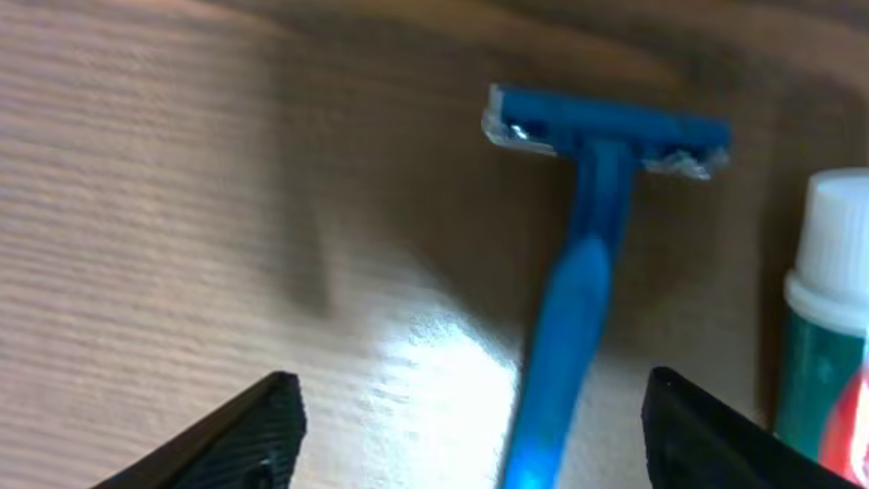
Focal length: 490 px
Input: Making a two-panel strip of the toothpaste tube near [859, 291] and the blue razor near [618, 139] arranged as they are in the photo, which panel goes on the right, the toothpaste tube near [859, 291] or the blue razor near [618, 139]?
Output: the toothpaste tube
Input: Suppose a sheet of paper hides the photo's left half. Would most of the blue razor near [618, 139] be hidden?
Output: no
